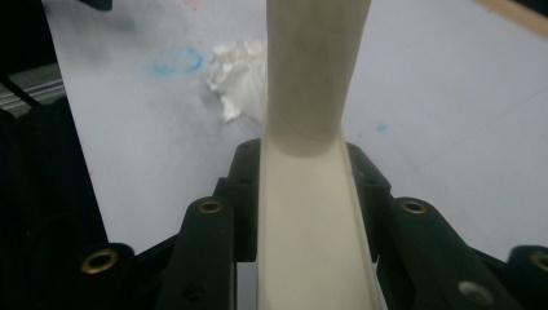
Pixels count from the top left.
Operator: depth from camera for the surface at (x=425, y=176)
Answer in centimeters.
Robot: 21.8
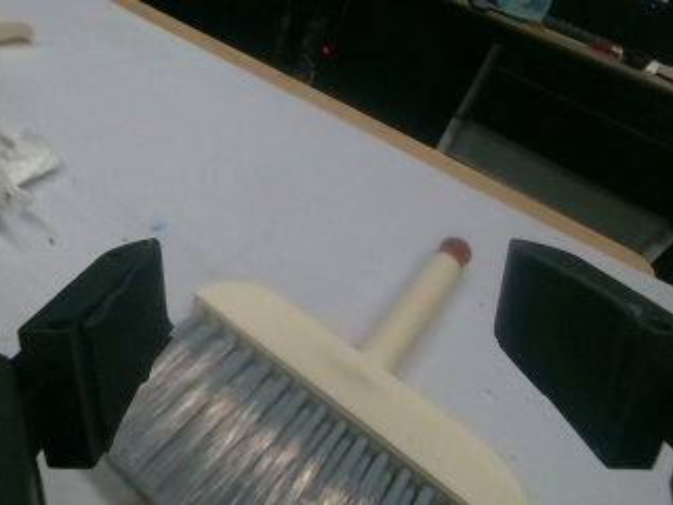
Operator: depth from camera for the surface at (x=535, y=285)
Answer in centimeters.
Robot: 8.9
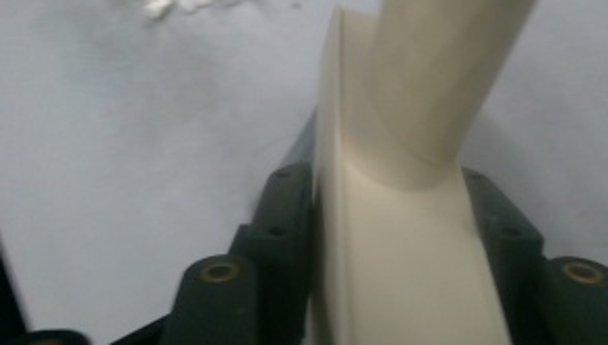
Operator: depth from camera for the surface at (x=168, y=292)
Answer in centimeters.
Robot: 18.1
